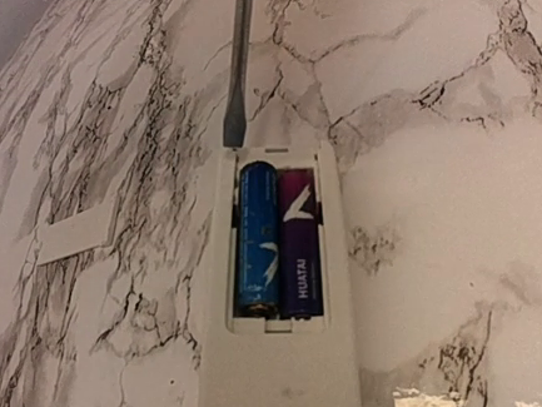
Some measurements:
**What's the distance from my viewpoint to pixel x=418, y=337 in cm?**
Approx. 10.2 cm

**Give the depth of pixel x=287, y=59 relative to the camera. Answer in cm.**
Approx. 18.8 cm

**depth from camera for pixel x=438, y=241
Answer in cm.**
Approx. 11.3 cm

